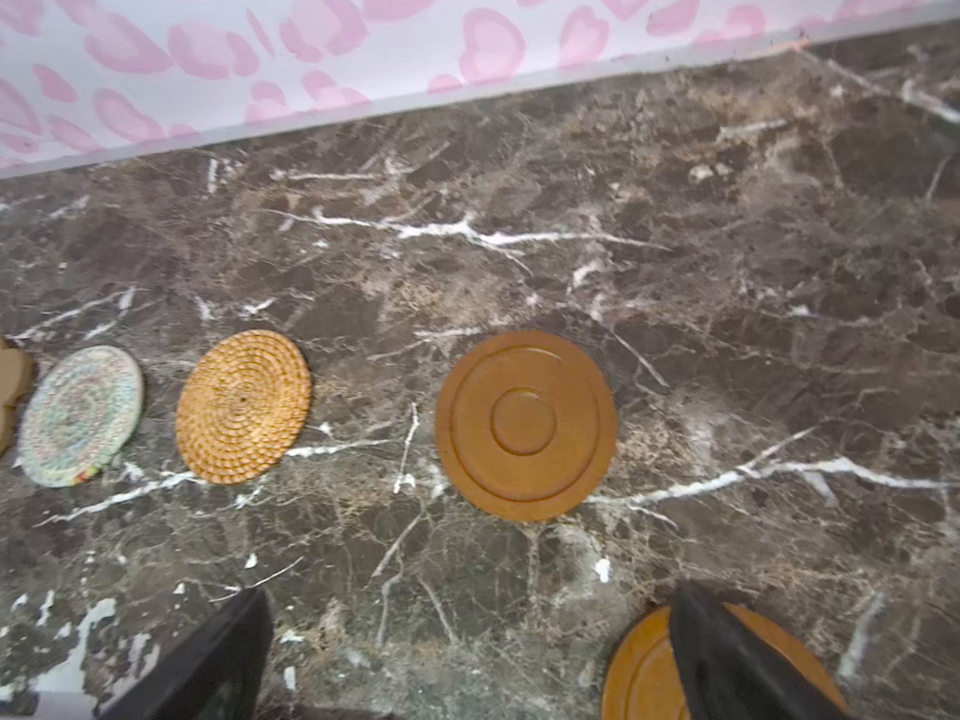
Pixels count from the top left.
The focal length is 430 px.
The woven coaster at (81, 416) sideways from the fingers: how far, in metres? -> 0.297 m to the left
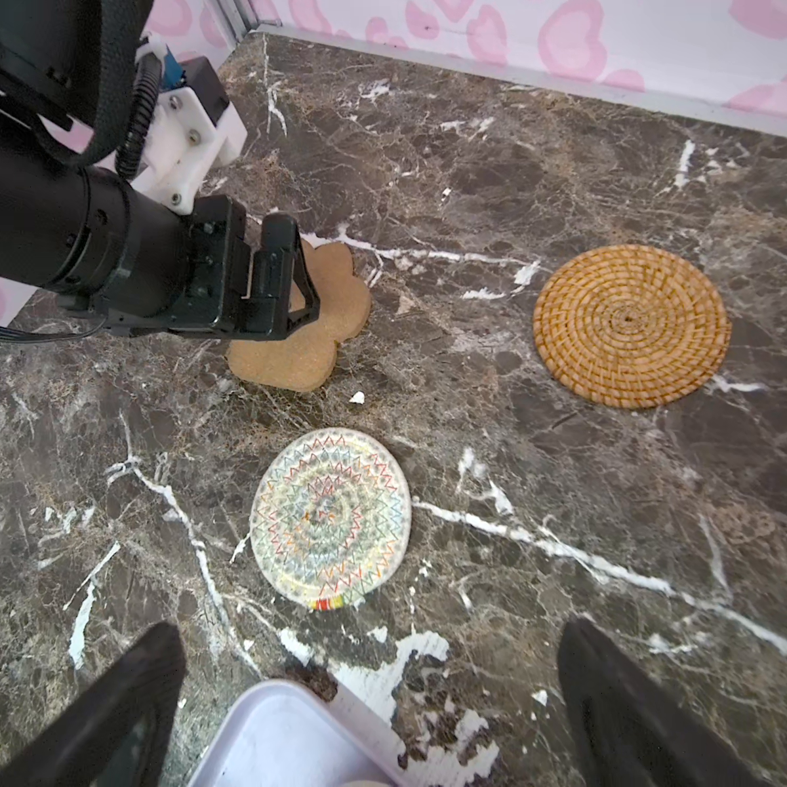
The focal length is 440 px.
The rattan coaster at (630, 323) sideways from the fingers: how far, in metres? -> 0.166 m to the right
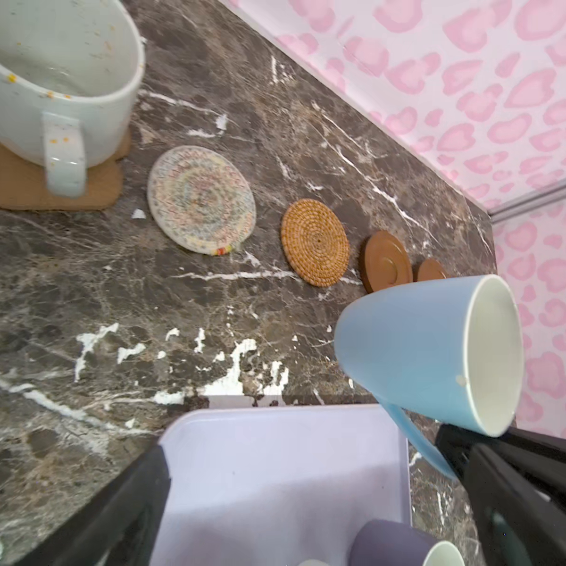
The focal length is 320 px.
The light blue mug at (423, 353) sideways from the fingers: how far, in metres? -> 0.060 m to the right
